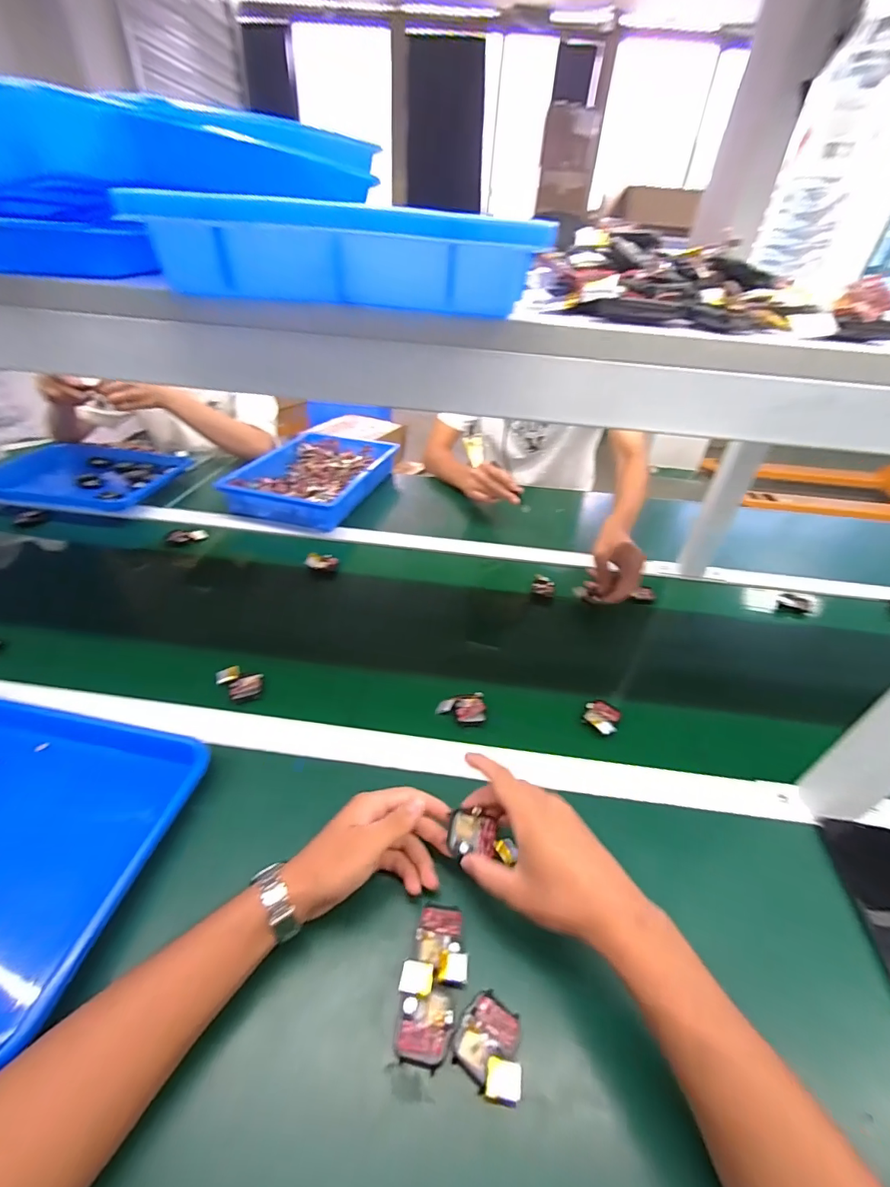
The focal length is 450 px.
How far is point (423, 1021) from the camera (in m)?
0.327
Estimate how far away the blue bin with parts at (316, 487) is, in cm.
99.8
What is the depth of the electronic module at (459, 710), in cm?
55.1
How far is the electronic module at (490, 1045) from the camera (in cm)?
32.1
